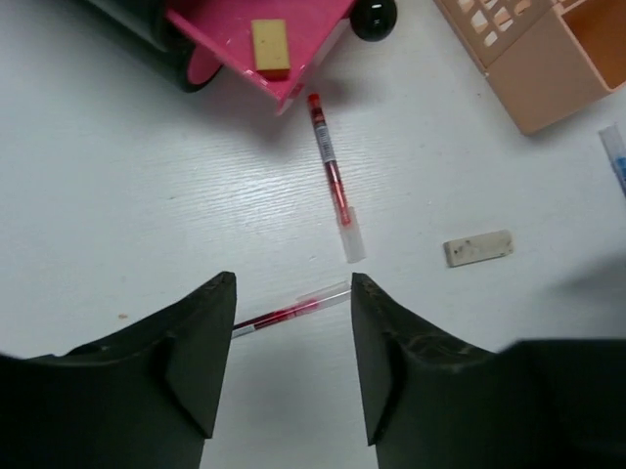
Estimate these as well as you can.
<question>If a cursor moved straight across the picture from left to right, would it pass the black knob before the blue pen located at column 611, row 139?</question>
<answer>yes</answer>
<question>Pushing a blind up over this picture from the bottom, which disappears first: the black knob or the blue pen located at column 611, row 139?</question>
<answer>the blue pen</answer>
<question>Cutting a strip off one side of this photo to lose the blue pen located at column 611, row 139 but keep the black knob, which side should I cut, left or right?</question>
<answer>right</answer>
